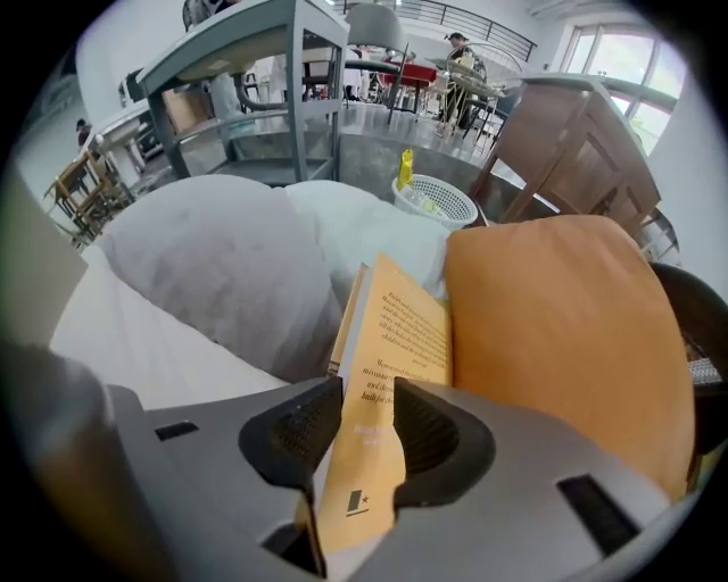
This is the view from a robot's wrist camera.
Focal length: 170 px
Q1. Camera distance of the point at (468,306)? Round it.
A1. The camera sees the point at (468,306) at a depth of 25 cm.

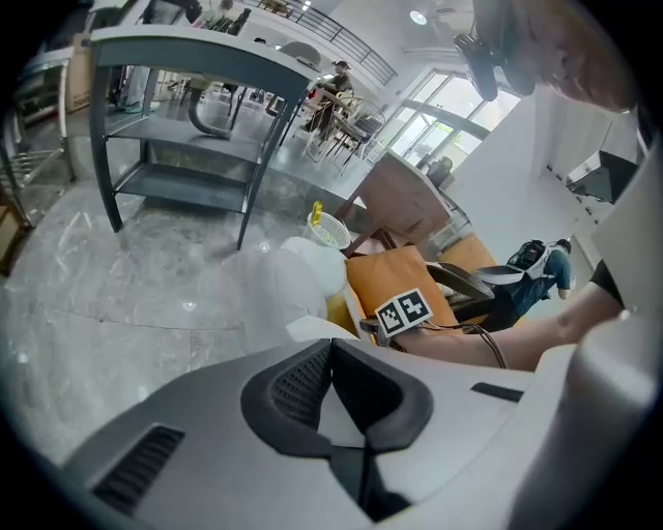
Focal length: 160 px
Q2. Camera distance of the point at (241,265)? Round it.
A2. The camera sees the point at (241,265) at a depth of 74 cm.

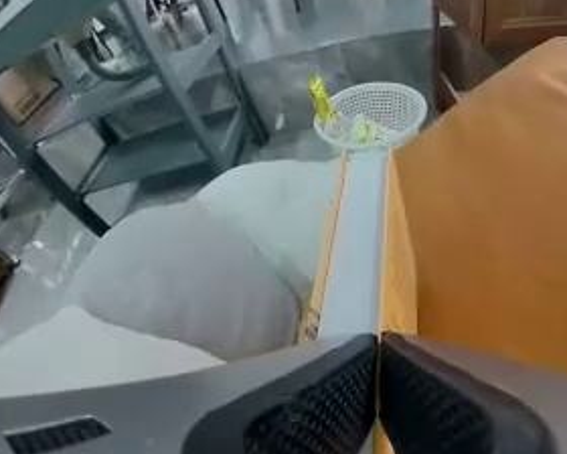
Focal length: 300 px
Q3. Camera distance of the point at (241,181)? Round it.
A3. The camera sees the point at (241,181) at a depth of 60 cm.

